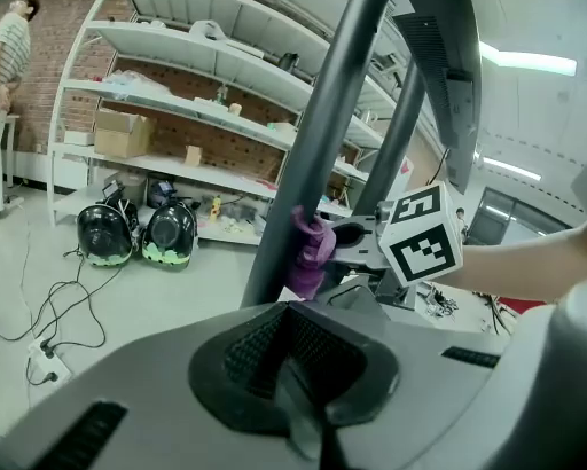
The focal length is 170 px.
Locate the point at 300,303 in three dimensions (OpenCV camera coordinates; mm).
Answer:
(5, 44, 109)

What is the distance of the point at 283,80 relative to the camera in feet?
3.148

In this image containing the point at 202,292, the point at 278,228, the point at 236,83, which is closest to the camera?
the point at 278,228

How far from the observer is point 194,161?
1.083 metres

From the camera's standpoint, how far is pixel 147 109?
1.020m

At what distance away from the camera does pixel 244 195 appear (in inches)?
73.39

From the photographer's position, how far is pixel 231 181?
1119mm

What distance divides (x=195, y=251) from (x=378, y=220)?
1359 millimetres

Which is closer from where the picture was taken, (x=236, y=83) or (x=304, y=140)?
(x=304, y=140)

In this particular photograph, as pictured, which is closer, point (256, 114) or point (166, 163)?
point (166, 163)

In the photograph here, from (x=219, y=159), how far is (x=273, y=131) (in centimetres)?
79.7

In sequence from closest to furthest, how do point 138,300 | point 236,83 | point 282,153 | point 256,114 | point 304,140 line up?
point 304,140
point 138,300
point 236,83
point 256,114
point 282,153

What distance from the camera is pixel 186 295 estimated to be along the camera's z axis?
867 mm

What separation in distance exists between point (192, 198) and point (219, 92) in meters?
1.019

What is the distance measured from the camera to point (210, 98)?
48.56 inches

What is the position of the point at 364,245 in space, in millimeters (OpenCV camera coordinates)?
(85, 14, 202)

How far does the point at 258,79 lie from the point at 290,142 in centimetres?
62.5

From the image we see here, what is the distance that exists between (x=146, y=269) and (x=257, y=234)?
90.4cm

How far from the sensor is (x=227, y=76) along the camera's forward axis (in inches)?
43.24

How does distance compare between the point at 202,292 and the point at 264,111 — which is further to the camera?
the point at 264,111

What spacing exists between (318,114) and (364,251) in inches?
6.22

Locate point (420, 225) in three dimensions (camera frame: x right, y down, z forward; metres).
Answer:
(0.107, -0.006, 0.130)

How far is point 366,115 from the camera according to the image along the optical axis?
56.33 inches
